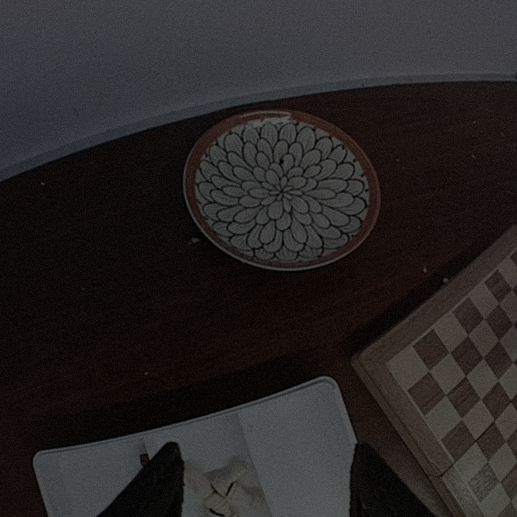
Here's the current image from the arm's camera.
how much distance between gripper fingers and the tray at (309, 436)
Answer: Around 234 mm.
